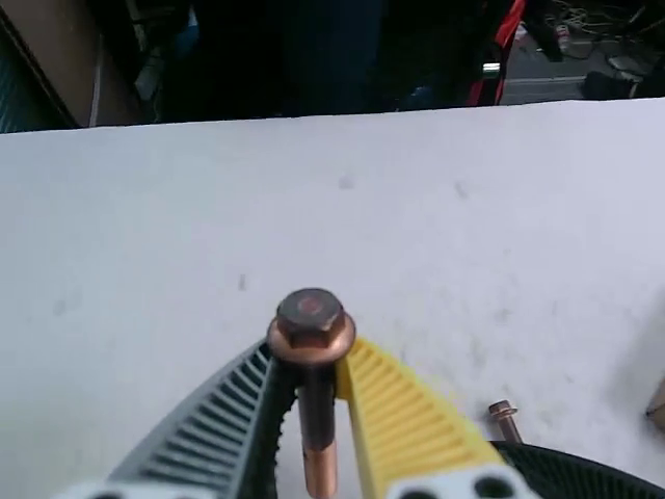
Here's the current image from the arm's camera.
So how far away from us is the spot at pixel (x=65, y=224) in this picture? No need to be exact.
0.42 metres
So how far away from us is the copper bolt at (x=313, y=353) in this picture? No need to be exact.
0.11 metres
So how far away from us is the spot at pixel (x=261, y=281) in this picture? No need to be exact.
0.38 metres
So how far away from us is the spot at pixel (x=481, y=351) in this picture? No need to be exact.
0.34 metres
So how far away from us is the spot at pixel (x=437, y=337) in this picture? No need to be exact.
0.35 metres
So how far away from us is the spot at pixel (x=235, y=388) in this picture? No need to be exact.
0.10 metres
